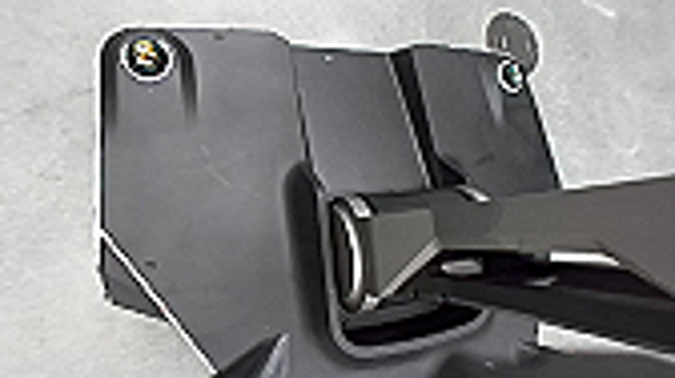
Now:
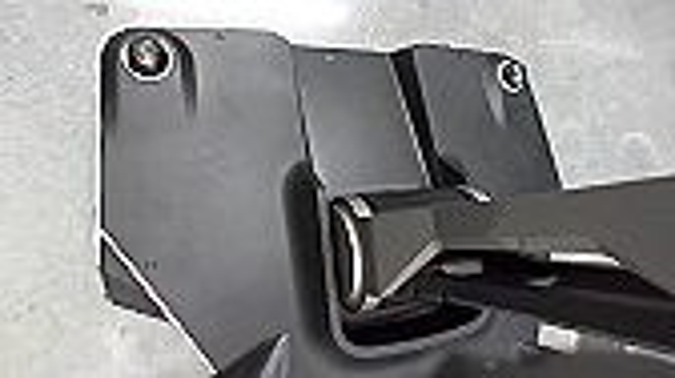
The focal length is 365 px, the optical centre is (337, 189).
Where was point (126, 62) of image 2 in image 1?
[126, 62]
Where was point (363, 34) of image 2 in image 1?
[362, 33]
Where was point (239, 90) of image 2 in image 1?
[238, 90]
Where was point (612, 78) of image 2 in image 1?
[612, 78]
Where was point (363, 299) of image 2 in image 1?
[363, 299]
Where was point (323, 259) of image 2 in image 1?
[323, 259]
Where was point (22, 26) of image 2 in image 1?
[22, 26]
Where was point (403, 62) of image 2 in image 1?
[403, 62]
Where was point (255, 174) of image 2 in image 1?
[254, 175]
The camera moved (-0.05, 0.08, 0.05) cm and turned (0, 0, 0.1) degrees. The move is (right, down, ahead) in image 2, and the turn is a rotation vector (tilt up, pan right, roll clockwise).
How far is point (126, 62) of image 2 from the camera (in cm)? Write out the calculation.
Same point in image 1: (126, 62)
Lens distortion: small
Without the rotation = (126, 62) rotated by (0, 0, -0.1) degrees = (126, 62)
Shift in x = 126 − 126 = 0 px, too small to triangulate
Depth by eye ≈ 40.2 cm
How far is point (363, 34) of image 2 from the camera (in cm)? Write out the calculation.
Same point in image 1: (362, 33)
Lens distortion: small
Without the rotation = (362, 33) rotated by (0, 0, -0.1) degrees = (362, 33)
Shift in x = 362 − 363 = -1 px, too small to triangulate
Depth by eye ≈ 87.7 cm
